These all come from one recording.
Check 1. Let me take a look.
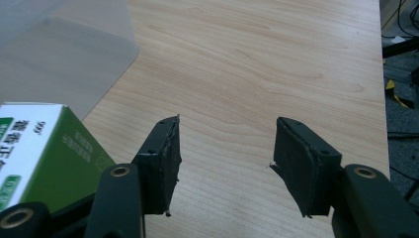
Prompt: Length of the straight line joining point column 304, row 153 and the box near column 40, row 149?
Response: It's about 98 millimeters.

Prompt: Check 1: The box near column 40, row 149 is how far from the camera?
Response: Its depth is about 79 millimeters.

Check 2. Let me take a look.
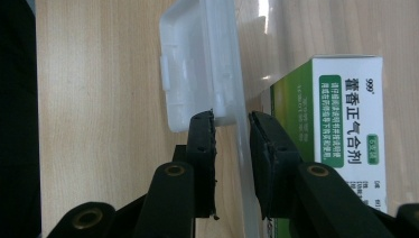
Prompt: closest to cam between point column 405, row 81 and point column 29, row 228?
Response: Point column 405, row 81 is in front.

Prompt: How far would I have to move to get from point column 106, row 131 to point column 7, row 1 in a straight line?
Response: Around 218 millimeters.

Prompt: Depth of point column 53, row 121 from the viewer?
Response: It's 190 millimeters away.

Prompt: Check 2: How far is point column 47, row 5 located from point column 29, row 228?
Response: Estimated: 237 millimeters.

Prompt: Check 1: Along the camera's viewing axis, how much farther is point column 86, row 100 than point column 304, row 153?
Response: 117 millimeters more distance.

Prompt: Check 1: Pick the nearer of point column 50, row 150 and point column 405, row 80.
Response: That's point column 50, row 150.

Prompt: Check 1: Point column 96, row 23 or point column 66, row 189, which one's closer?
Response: Point column 66, row 189, I think.

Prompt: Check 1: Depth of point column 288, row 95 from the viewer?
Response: Its depth is about 217 millimeters.

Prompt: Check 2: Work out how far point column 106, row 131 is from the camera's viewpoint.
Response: Close to 190 millimeters.

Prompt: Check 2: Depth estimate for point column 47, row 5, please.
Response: Close to 195 millimeters.

